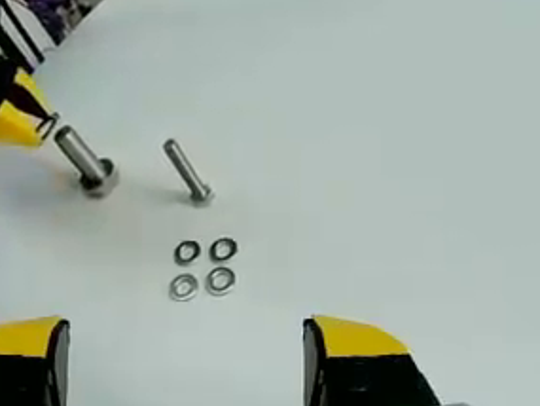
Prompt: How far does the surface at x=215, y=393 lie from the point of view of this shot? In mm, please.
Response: 207

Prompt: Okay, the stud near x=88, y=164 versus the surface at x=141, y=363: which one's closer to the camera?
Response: surface at x=141, y=363

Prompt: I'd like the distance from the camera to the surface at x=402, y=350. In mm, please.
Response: 97

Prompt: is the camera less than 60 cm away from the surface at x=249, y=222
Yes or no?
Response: Yes

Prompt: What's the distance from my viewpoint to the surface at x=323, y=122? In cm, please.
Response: 31.0

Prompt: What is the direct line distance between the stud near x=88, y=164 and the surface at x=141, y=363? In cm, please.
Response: 17.2

